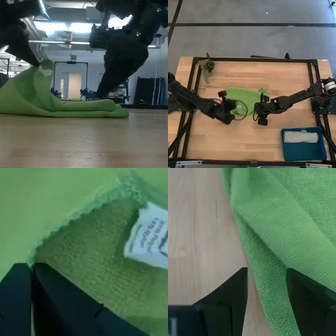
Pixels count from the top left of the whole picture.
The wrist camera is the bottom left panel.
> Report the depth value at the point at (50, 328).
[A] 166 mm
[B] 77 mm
B
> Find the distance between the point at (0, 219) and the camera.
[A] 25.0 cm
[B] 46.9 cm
A
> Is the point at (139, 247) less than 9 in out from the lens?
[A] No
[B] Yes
B
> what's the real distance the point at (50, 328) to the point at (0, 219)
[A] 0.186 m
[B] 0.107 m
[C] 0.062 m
A
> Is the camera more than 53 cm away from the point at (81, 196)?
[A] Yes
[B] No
B
